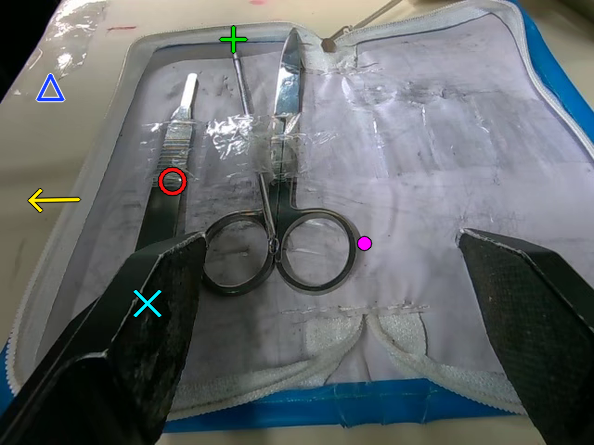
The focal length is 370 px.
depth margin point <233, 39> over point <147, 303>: 10.6 cm
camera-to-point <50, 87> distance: 16.8 cm
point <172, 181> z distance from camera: 12.2 cm
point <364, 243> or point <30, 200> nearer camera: point <364, 243>
